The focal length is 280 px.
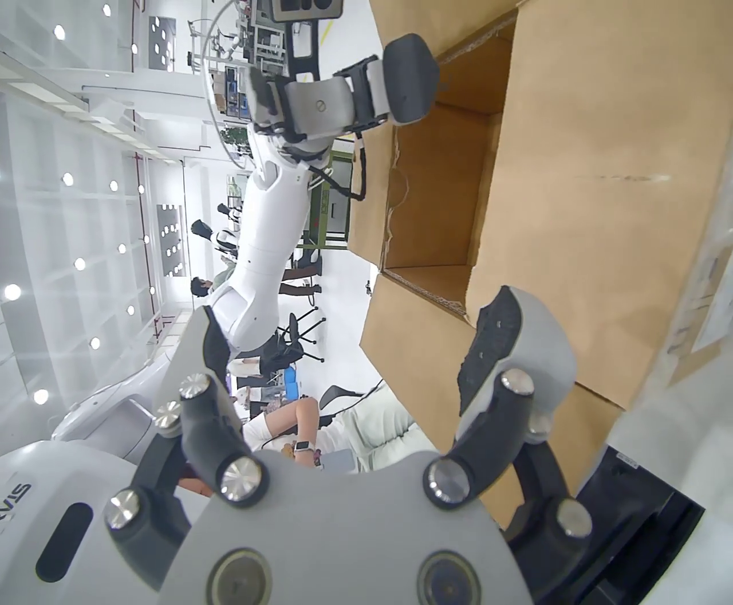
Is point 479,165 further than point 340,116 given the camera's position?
Yes

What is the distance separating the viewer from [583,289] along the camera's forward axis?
0.149 m

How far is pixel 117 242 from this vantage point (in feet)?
17.692

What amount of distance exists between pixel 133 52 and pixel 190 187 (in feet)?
8.526

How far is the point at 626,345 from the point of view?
13.2 centimetres

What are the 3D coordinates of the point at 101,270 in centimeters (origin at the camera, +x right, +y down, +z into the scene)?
(-479.6, -36.6, 495.9)

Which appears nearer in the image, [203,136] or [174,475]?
[174,475]

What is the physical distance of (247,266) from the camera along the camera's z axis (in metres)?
0.430

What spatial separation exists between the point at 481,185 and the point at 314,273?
3.094 m

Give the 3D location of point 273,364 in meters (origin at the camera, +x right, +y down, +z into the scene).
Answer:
(-1.082, 0.968, 3.553)

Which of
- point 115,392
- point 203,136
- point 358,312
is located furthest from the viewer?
point 203,136

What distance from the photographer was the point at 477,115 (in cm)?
33.6

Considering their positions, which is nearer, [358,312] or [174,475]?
[174,475]

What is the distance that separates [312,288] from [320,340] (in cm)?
75.7

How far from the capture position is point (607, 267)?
0.450 ft

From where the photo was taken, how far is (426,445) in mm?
776

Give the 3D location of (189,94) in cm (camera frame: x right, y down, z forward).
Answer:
(-299.3, -352.3, 472.2)

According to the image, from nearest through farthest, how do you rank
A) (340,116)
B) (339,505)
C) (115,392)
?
(339,505), (340,116), (115,392)

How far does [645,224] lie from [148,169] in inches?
312.05

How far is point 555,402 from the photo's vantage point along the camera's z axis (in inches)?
2.95

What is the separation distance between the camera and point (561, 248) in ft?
0.518

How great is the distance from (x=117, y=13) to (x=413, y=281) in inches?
308.87

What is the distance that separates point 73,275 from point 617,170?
6.511 meters
